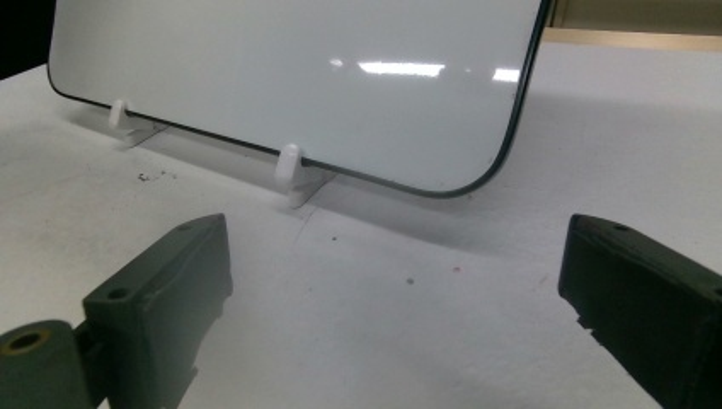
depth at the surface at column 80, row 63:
30.2 centimetres
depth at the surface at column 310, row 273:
17.6 centimetres
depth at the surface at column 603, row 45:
31.5 centimetres
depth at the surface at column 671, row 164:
20.0 centimetres
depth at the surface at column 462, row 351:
14.0 centimetres
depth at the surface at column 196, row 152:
26.9 centimetres
